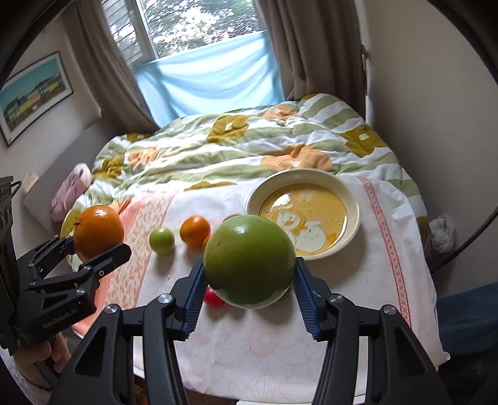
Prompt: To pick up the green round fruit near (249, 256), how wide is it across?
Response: 4.8cm.

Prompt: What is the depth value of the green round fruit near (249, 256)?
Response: 8.9cm.

